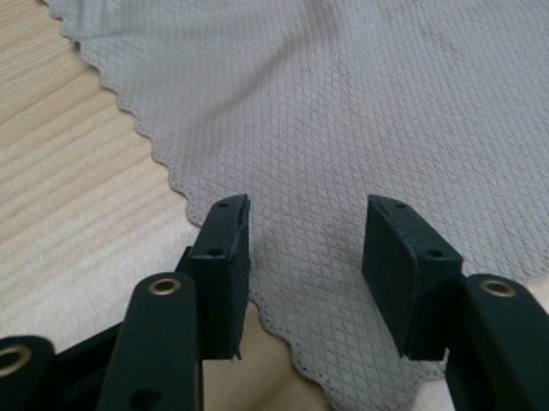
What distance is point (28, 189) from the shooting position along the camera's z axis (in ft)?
0.402

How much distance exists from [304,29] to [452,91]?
0.063m

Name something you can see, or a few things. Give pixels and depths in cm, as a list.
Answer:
- cloth (380,103): 13.6 cm

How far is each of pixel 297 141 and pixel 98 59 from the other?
8.9 cm

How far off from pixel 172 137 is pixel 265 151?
3.3 centimetres

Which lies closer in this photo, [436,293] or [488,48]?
[436,293]

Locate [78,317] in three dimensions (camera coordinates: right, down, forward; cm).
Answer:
(-5.6, 3.2, 10.4)

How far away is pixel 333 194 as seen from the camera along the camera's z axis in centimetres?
12.1

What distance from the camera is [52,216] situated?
4.65 inches

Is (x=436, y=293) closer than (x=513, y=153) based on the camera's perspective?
Yes

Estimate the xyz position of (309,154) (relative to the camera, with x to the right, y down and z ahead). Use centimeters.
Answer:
(1.2, -1.7, 12.8)

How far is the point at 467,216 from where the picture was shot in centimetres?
11.8

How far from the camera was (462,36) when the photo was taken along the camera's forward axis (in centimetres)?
15.0

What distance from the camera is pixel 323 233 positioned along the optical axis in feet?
0.378

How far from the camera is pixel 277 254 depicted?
0.113 metres

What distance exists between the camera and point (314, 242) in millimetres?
114

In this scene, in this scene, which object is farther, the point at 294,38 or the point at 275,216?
the point at 294,38
